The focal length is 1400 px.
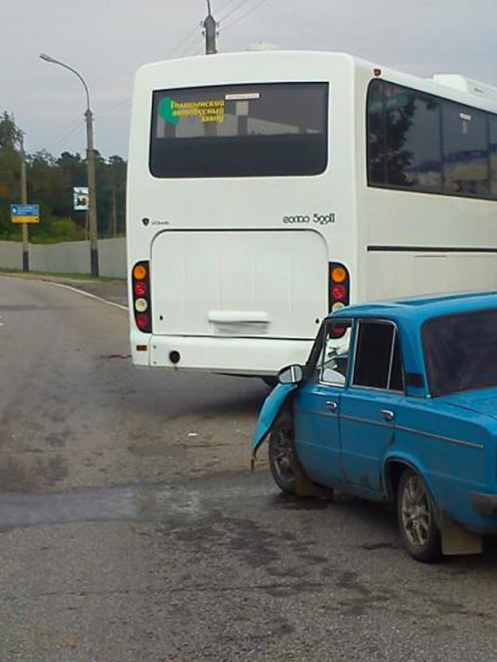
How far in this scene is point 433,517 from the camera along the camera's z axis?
312 inches

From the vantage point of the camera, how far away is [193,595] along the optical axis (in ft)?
24.9

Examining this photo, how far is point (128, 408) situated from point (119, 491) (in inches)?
231

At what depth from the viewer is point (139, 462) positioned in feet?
41.8

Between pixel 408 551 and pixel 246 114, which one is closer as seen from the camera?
pixel 408 551

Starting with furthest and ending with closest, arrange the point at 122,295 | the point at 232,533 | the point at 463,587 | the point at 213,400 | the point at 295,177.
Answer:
the point at 122,295 → the point at 213,400 → the point at 295,177 → the point at 232,533 → the point at 463,587

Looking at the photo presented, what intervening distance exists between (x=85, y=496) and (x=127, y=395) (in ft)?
24.7

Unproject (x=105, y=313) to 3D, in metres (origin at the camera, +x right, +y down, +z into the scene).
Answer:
(-4.10, -0.49, 40.62)

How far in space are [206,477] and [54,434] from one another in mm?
3301

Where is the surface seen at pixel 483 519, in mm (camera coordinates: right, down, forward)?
(1229, 983, 7253)

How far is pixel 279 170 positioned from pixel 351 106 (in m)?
1.00

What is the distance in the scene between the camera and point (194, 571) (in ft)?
26.9

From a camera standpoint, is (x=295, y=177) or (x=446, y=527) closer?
(x=446, y=527)

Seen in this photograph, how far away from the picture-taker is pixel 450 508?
757cm

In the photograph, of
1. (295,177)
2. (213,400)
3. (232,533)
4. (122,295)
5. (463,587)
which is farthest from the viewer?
(122,295)

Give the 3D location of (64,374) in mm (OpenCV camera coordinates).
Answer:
(-2810, 671, 21553)

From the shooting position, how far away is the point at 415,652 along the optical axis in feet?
20.8

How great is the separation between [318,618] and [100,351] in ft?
63.6

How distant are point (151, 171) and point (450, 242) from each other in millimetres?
3679

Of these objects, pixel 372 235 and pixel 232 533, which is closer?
pixel 232 533

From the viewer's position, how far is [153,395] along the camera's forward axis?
18376 millimetres

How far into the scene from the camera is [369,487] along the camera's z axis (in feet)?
29.0

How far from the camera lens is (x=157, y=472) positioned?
12.1 metres
